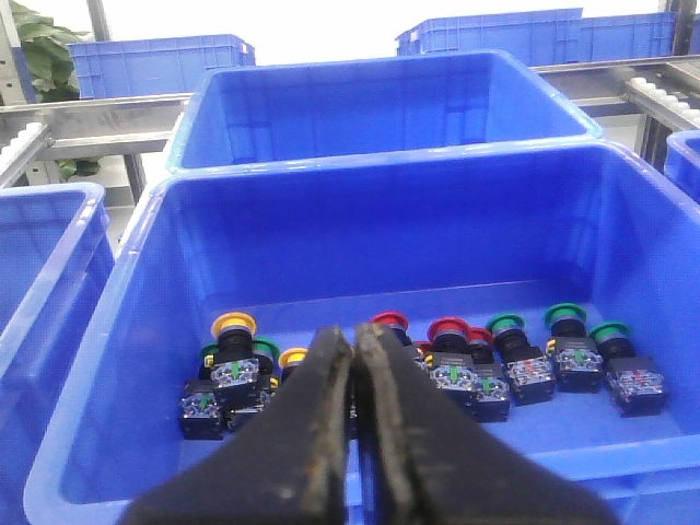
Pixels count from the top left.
how far away is point (x=464, y=426) from the camera in this shot
A) 25.5cm
B) 7.5cm
C) 13.8cm
B) 7.5cm
Find the difference in distance from the camera, point (x=486, y=60) versus point (x=633, y=463).
A) 74.9cm
B) 52.7cm
C) 26.1cm
D) 37.1cm
B) 52.7cm
Say whether point (x=220, y=222) is located less than 69cm from the camera that shot this.
A) No
B) Yes
B) Yes
Which has the larger distance to the camera, point (x=646, y=105) or point (x=664, y=314)?
A) point (x=664, y=314)
B) point (x=646, y=105)
B) point (x=646, y=105)
Tell me the distance from the viewpoint to point (x=632, y=22).
A) 87.7cm
B) 179.9cm
B) 179.9cm
Give the 3D distance separating point (x=633, y=463) and point (x=664, y=314).
A) 23.2cm
B) 41.1cm
C) 129.0cm
D) 72.8cm
A) 23.2cm
